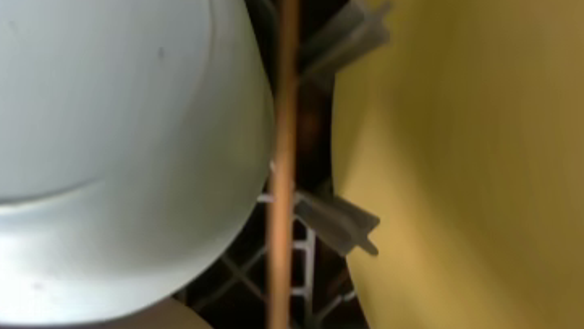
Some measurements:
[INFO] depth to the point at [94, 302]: 12.3 cm
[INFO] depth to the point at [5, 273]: 10.9 cm
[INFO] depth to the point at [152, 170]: 11.0 cm
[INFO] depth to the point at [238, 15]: 12.4 cm
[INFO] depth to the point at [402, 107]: 19.5 cm
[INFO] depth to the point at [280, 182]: 19.9 cm
